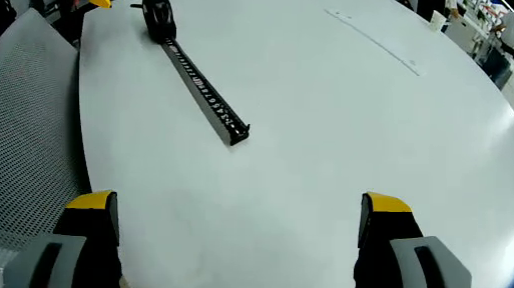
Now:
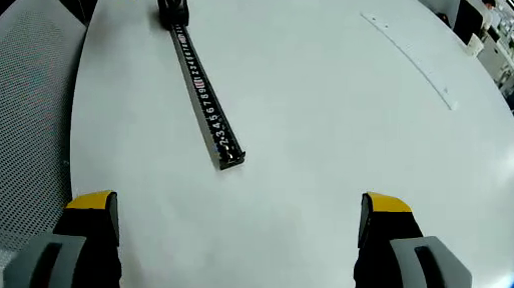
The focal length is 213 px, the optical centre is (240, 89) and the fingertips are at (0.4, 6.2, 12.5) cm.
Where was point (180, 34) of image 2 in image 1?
[171, 45]
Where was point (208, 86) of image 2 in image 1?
[207, 83]
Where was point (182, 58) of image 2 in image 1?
[178, 64]
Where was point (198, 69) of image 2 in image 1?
[194, 71]
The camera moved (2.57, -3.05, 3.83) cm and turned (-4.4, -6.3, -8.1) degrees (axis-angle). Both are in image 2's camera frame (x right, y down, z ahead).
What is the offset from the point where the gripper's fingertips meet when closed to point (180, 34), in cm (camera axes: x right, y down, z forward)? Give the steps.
In image 1: (171, 45)
Lens distortion: small
With the camera's turn undone = (171, 45) rotated by (4.4, 6.3, 8.1) degrees = (203, 21)
Disparity in x = 203 - 180 = 23 px
Pixels from centre = 203 - 240 = -37 px
Depth = (focal length × move right - pixels from centre × move ahead) / disparity = (213 × 2.57 - (-37) × 3.83) / 23 = (547.41 - (-141.71)) / 23 = 689.12 / 23 = 30.0 cm
Right of the camera ≈ -8.8 cm
Down from the camera ≈ -8.2 cm
From the fingertips = (right, down, depth) - fingertips = (-8.8, -8.2, 30.0) - (0.4, 6.2, 12.5) = (-9.2, -14.4, 17.5) cm
If I closed now, would that point be between the fingertips? no
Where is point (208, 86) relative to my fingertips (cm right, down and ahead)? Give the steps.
In image 1: (207, 83)
Lens distortion: small
With the camera's turn undone = (207, 83) rotated by (4.4, 6.3, 8.1) degrees = (233, 64)
Disparity in x = 233 - 208 = 25 px
Pixels from centre = 233 - 240 = -7 px
Depth = (focal length × move right - pixels from centre × move ahead) / disparity = (213 × 2.57 - (-7) × 3.83) / 25 = (547.41 - (-26.81)) / 25 = 574.22 / 25 = 23.0 cm
Right of the camera = (x - centre x) × depth / focal length = (208 - 240) × 23.0 / 213 = -3.5 cm
Down from the camera = (y - centre y) × depth / focal length = (86 - 89) × 23.0 / 213 = -0.3 cm
From the fingertips = (right, down, depth) - fingertips = (-3.5, -0.3, 23.0) - (0.4, 6.2, 12.5) = (-3.9, -6.5, 10.5) cm
If I closed now, would that point be between the fingertips? no
